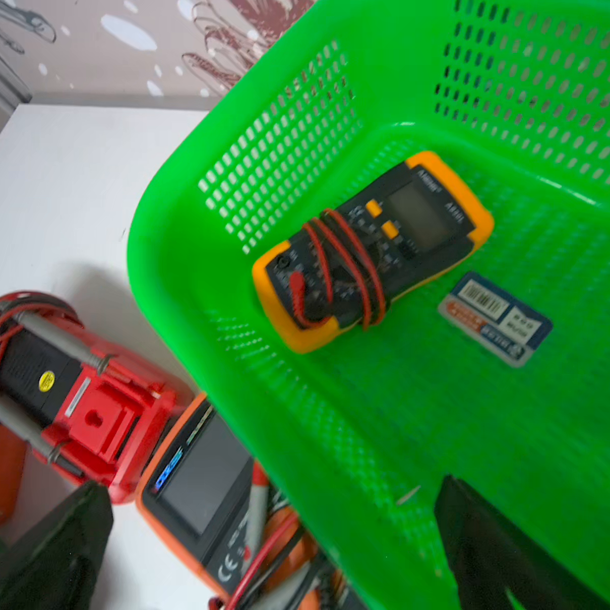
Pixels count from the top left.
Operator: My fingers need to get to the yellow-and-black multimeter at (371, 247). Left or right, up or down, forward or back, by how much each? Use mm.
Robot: To land the fingertips on the yellow-and-black multimeter at (371, 247), translate the gripper 59 millimeters to the right, 23 millimeters up and 135 millimeters forward.
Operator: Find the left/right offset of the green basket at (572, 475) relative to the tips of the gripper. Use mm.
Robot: Lining my fingers up with the green basket at (572, 475) takes a sideways move of 155 millimeters to the right.
